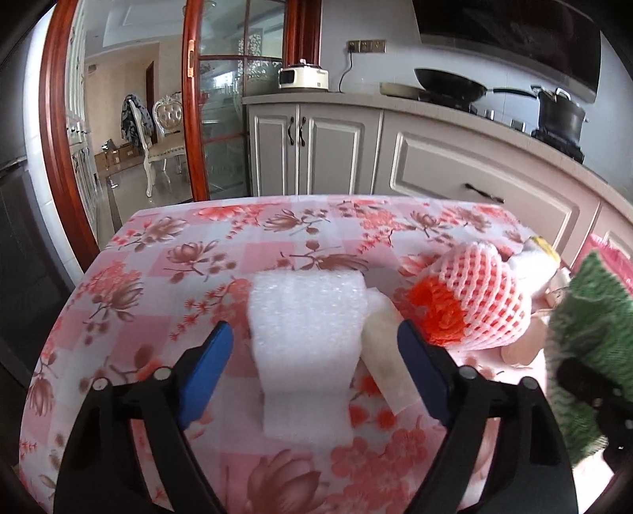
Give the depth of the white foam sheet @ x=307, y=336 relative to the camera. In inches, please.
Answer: ~4.1 inches
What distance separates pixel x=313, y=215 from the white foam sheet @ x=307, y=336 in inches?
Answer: ~10.2 inches
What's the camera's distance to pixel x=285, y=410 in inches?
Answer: ~5.3 inches
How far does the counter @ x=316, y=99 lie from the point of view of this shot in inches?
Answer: ~30.4 inches
